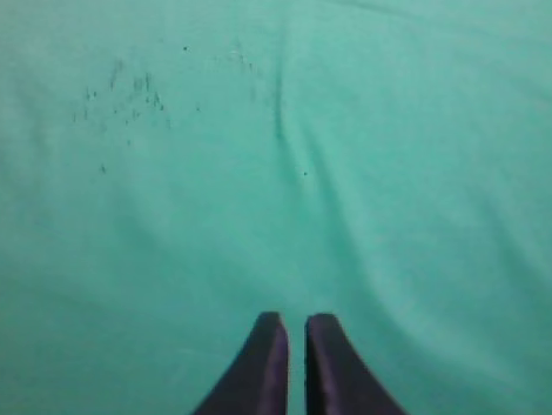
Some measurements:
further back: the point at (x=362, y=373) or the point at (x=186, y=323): the point at (x=186, y=323)
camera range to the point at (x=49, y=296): 32 centimeters
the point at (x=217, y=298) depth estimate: 32 centimeters
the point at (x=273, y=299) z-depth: 32 centimeters
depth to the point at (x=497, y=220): 34 centimeters
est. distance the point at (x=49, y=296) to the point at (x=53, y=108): 11 centimeters
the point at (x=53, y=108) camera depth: 36 centimeters
